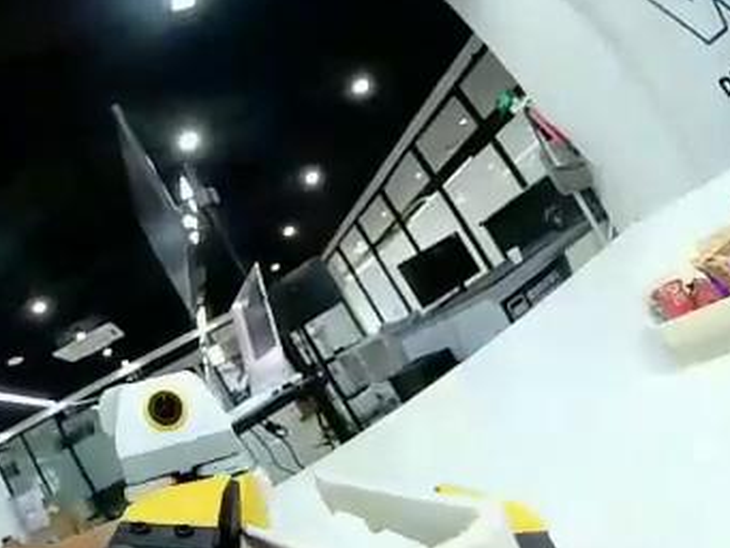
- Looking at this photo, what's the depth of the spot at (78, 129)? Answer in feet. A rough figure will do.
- Somewhere near 8 ft.
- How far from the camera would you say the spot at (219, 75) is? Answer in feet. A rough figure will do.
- Looks like 9 ft.
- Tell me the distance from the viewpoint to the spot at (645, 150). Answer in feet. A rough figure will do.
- 7 ft or so.
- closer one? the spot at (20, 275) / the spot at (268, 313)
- The nearer one is the spot at (268, 313).
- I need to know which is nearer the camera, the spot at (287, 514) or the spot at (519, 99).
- The spot at (287, 514), I think.
